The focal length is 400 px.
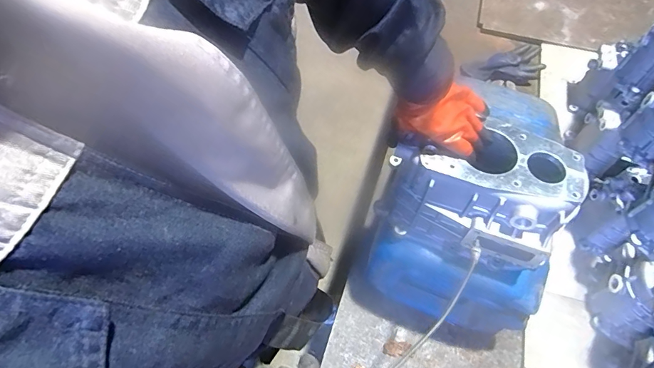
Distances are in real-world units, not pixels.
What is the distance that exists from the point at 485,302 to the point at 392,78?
15.95 inches

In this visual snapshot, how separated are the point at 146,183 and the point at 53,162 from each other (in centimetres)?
3.4

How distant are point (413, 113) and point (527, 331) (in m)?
0.559

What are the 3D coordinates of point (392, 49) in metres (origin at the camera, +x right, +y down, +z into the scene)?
(0.064, -0.131, 0.388)

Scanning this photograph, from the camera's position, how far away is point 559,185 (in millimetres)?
510

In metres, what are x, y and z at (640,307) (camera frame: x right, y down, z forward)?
(0.550, 0.216, 0.697)

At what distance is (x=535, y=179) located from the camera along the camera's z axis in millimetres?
517

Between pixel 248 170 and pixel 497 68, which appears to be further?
pixel 497 68

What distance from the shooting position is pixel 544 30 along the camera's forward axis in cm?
122.1

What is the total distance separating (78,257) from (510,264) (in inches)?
24.02

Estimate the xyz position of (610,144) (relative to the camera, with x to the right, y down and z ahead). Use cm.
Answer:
(62.8, -8.8, 88.0)

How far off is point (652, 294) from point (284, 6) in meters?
0.779

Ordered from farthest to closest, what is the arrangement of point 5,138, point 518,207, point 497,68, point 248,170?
point 497,68 → point 518,207 → point 248,170 → point 5,138

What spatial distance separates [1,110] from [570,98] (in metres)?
1.249

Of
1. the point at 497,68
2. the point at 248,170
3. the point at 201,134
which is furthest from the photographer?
the point at 497,68

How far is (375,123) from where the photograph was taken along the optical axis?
154.8cm

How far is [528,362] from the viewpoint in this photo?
0.750 meters

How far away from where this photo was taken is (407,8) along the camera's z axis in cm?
35.7

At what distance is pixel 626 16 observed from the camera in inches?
49.16

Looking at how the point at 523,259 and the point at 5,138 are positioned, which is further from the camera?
the point at 523,259

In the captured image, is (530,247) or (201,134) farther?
(530,247)

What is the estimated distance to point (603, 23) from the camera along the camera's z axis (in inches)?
48.76

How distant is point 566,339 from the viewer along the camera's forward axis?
76.9 cm
